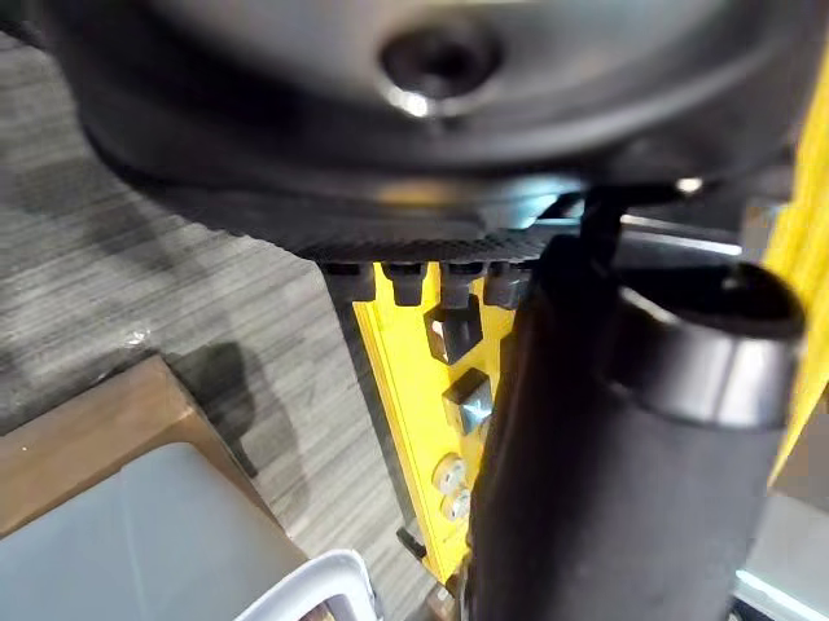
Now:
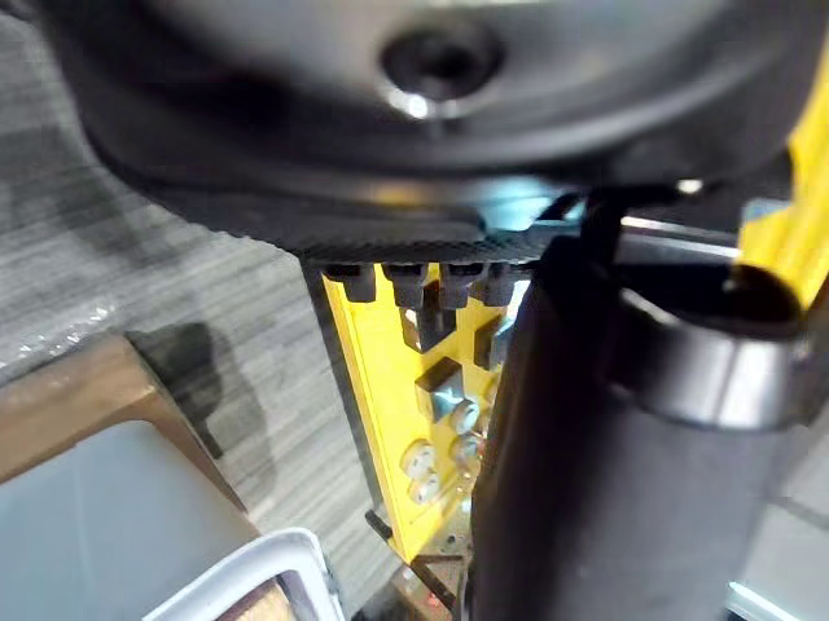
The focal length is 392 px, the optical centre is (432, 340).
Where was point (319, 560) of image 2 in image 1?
[366, 583]
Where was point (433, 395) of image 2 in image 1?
[461, 407]
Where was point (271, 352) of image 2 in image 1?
[300, 369]
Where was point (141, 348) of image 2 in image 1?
[177, 370]
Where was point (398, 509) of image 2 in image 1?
[431, 526]
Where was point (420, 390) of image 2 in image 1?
[448, 402]
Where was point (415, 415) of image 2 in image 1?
[444, 429]
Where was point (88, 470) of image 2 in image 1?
[132, 494]
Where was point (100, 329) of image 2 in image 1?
[137, 352]
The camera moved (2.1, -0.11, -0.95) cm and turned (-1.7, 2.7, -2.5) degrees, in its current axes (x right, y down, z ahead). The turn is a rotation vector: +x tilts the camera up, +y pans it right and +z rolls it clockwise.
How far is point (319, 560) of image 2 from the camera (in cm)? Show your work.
In image 1: (366, 583)
Lens distortion: small
With the camera's turn undone = (366, 583) rotated by (1.7, -2.7, 2.5) degrees = (338, 566)
Shift in x = 338 - 319 = 19 px
Pixels from centre = 338 - 432 = -94 px
Depth = (focal length * move right - pixels from centre * move ahead) / shift = (392 * 2.1 - (-94) * (-0.95)) / 19 = (823.2 - 89.3) / 19 = 733.9 / 19 = 38.6 cm
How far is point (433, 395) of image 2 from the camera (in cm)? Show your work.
In image 1: (461, 407)
Lens distortion: small
With the camera's turn undone = (461, 407) rotated by (1.7, -2.7, 2.5) degrees = (440, 396)
Shift in x = 440 - 433 = 7 px, too small to triangulate
Depth ~ 89.8 cm
